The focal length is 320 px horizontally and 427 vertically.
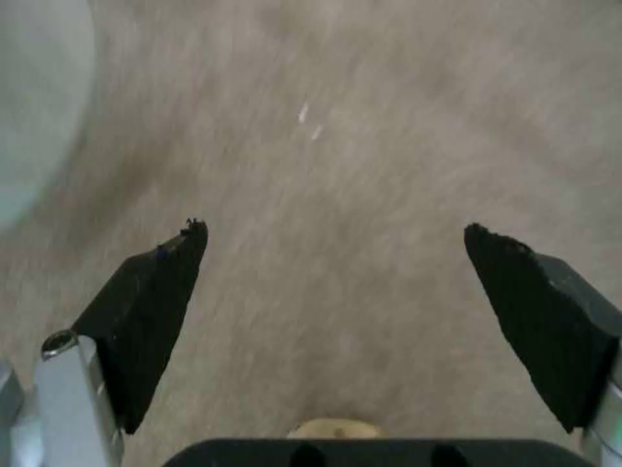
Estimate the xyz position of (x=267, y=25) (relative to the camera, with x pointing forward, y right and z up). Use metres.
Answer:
(0.445, -0.063, 0.222)

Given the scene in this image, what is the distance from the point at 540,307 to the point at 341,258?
0.242m

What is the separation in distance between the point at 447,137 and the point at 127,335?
0.383m

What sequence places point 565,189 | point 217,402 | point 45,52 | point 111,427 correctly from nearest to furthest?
point 111,427, point 217,402, point 565,189, point 45,52

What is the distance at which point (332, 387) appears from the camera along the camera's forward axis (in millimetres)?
287

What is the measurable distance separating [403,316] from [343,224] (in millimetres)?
93

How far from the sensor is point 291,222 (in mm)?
343

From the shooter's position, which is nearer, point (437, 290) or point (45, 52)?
point (437, 290)

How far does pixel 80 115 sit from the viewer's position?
0.392 meters

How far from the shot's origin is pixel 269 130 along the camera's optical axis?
1.260 ft

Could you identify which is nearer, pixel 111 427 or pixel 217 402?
pixel 111 427

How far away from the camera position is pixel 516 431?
27.4 cm

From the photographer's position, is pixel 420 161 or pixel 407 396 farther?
pixel 420 161

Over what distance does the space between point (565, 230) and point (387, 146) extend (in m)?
0.200

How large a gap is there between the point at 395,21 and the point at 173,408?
450 millimetres

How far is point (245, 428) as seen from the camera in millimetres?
276

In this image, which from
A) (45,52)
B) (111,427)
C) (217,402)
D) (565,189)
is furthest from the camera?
(45,52)

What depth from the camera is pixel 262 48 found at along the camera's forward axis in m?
0.430

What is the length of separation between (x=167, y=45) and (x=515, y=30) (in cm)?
47.6

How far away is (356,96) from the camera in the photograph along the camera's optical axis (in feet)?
1.320

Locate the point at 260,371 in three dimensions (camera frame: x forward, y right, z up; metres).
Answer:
(0.292, -0.048, -0.094)

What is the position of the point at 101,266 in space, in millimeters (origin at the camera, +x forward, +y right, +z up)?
(326, -218, -24)

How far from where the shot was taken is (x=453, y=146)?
377 mm
